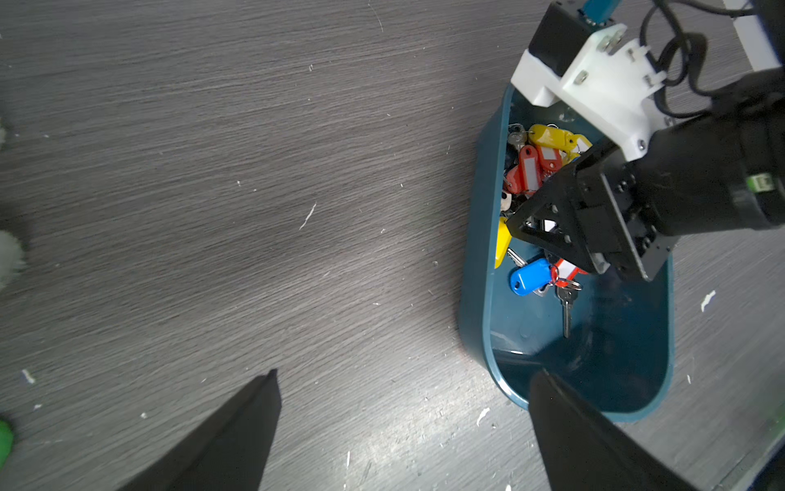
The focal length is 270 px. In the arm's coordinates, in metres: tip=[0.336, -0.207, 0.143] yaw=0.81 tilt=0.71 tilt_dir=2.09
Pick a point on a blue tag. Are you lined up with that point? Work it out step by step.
Blue tag: at (530, 277)
Where the gripper would land if lowered straight down: (358, 339)
Gap right in the image ≈ 0.153 m
Gap up in the image ≈ 0.048 m
Image right, in the arm's axes = (cos(yaw), sin(yaw)) = (cos(0.81), sin(0.81)) = (0.689, 0.724)
Image up, in the arm's axes = (-sin(yaw), cos(yaw)) = (-0.724, 0.689)
Move = gap right × image right + gap up × image up = 0.153 × (0.689, 0.724) + 0.048 × (-0.724, 0.689) = (0.071, 0.144) m
Target = tip + move = (0.336, -0.207) + (0.071, 0.144) = (0.407, -0.063) m
Length of the move = √(0.071² + 0.144²) = 0.161 m
Lined up (within 0.02 m)? 0.161 ≥ 0.02, so no
